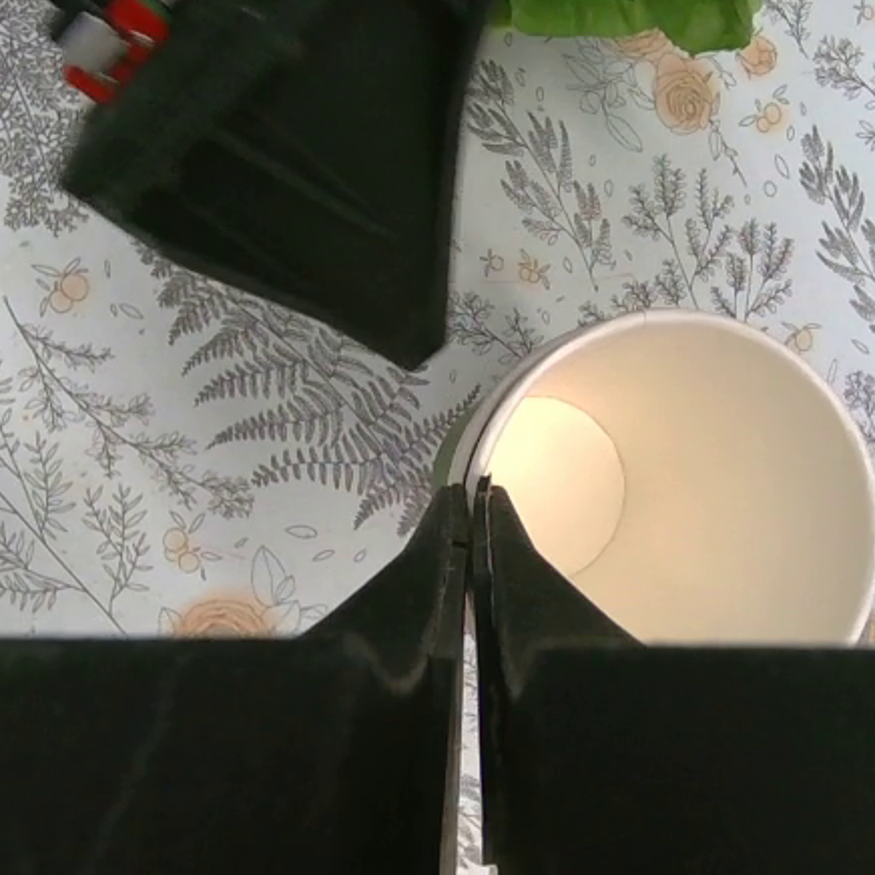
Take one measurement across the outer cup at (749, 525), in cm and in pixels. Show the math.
Physical span ~ 8.6 cm
Opposite edges: (540, 349), (864, 622)
Span in pixels = sqrt((864 - 540)**2 + (622 - 349)**2) = 424 px
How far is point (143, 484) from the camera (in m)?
0.310
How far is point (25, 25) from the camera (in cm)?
28.5
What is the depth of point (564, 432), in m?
0.221
